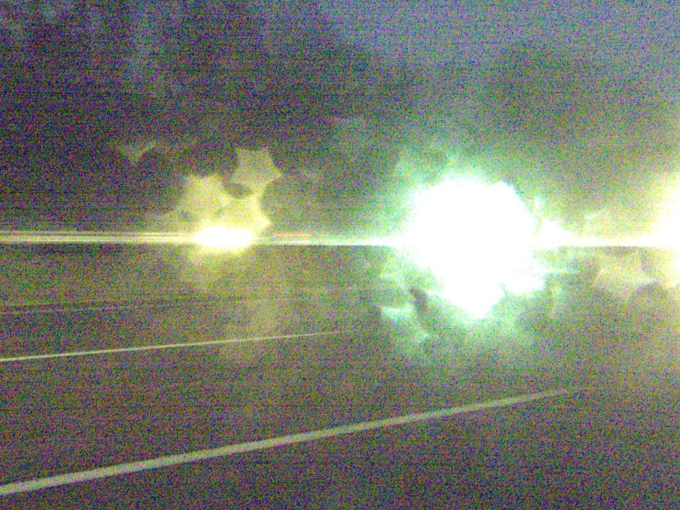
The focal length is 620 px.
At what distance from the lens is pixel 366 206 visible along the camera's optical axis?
51.1m

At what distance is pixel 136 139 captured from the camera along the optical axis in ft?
145

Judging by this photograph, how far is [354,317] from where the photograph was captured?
10063mm

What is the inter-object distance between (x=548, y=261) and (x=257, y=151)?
102 ft

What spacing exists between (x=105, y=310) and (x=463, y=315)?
6086 millimetres

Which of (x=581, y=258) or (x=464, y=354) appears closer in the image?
(x=464, y=354)

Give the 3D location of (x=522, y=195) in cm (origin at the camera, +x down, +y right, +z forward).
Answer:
(-552, 1744, 6101)

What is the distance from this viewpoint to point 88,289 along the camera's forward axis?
39.5 feet

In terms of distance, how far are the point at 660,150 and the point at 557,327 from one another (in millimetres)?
45758

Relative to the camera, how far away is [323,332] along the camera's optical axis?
8.79 metres

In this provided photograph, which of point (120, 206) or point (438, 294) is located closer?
point (438, 294)

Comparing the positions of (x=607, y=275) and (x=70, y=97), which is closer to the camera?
(x=607, y=275)

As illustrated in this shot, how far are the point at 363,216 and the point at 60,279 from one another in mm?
39752

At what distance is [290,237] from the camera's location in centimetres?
1662

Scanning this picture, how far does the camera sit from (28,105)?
41.9 m

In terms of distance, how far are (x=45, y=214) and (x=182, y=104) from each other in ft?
77.1

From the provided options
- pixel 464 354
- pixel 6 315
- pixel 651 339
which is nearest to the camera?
pixel 464 354

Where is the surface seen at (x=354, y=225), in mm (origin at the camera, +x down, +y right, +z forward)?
(-2219, 1097, 49057)

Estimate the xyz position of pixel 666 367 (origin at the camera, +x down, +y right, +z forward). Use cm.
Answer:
(117, 353, 706)

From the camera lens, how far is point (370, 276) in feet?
52.1

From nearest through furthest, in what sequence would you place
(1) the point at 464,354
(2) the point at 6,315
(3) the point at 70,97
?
(1) the point at 464,354, (2) the point at 6,315, (3) the point at 70,97

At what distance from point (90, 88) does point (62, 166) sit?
12234mm

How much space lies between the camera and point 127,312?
33.5ft
